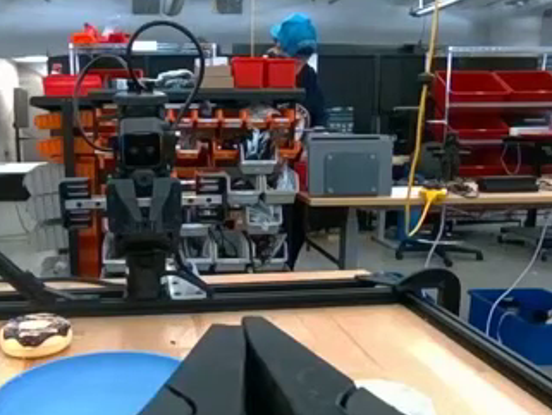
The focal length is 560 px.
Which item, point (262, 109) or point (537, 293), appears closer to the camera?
point (262, 109)

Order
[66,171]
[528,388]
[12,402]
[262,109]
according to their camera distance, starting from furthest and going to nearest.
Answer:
[66,171] → [262,109] → [528,388] → [12,402]

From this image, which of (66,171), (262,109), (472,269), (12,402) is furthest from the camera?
(472,269)

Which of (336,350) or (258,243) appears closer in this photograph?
(336,350)

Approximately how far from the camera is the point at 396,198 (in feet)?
7.796

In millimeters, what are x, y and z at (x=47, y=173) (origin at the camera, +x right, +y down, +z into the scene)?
(-1162, -179, 2705)

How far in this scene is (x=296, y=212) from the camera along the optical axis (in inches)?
95.70

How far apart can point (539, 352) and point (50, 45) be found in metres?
4.360

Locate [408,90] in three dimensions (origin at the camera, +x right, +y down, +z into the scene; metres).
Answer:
(0.914, -0.824, 4.220)

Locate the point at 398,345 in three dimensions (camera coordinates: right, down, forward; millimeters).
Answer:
(138, 160, 666)

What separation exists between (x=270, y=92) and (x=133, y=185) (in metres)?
1.672

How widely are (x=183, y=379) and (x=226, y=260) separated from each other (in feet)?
7.374

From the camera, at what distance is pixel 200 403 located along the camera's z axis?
0.068m

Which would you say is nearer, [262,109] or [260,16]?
[262,109]

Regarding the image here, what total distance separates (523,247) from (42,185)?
3361 mm

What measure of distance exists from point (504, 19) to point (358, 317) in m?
5.314

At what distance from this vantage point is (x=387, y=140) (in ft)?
7.701

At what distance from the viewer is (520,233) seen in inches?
170.86

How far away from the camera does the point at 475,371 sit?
0.607 metres

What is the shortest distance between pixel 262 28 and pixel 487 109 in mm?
2073

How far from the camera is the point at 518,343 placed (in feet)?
8.534

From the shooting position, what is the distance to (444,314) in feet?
2.456

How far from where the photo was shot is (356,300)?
0.803 m
